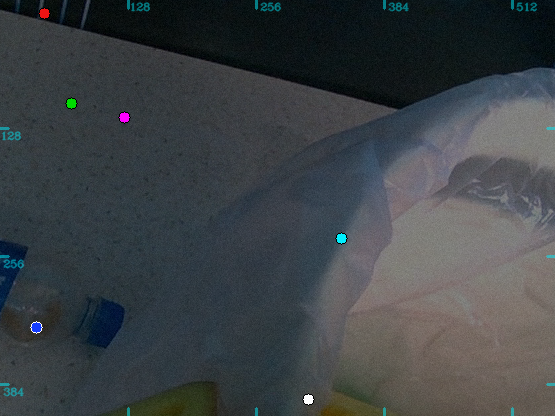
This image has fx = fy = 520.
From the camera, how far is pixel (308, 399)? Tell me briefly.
7.2 centimeters.
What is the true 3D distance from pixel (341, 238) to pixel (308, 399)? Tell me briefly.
Around 3.1 centimeters.
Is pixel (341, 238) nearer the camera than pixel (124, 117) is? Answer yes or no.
Yes.
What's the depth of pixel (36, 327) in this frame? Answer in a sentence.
Pixel (36, 327) sits about 31.0 centimeters away.
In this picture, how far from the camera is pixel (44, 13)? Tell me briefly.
44.3 centimeters.
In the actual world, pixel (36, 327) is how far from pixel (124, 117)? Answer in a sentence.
It comes to 20.2 centimeters.
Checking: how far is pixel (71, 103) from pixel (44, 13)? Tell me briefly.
9.2 centimeters
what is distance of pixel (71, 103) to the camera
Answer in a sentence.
I'd estimate 42.2 centimeters.
